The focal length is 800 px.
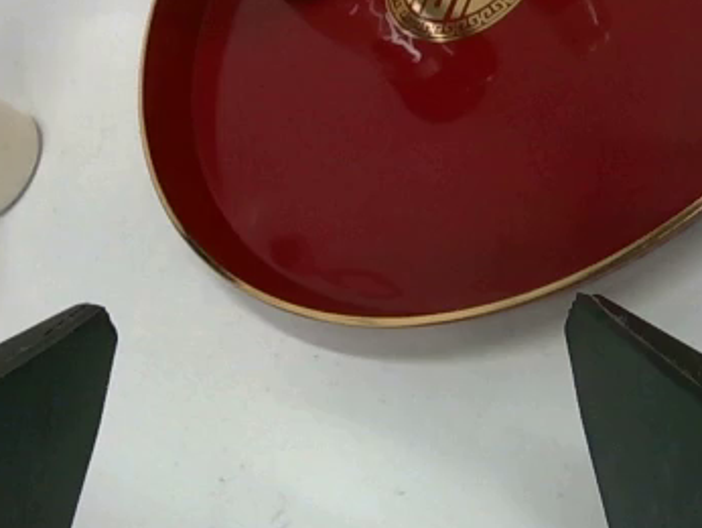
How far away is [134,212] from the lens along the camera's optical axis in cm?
37.3

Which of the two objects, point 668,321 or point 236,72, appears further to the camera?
point 236,72

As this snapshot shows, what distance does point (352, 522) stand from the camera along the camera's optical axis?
0.865 feet

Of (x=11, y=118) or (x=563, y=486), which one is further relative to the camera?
(x=11, y=118)

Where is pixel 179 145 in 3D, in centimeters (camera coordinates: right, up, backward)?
(-7.5, 5.2, -34.8)

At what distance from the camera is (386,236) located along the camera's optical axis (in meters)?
0.284

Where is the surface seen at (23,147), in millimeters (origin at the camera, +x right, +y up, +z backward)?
(-173, 62, -419)

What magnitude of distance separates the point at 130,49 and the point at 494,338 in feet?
0.873

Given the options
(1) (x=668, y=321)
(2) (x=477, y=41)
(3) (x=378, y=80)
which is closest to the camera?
(1) (x=668, y=321)

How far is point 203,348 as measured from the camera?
0.323m

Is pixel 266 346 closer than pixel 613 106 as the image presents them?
No

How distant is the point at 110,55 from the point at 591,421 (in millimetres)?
365

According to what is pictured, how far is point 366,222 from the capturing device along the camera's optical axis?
0.955 feet

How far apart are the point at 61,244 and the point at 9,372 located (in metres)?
0.304

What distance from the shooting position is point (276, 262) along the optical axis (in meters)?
0.307

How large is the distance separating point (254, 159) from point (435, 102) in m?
0.084

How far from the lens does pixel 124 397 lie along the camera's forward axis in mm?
339

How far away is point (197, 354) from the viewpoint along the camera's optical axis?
32.3 centimetres

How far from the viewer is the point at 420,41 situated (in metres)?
0.304

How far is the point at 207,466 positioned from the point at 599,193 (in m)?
0.172

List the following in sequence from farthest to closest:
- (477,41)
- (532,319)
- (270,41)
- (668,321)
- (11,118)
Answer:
(11,118) > (270,41) > (477,41) > (532,319) > (668,321)

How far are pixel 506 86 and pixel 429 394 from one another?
0.110m

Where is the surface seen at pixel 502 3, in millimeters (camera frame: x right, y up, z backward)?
(56, 96, -288)
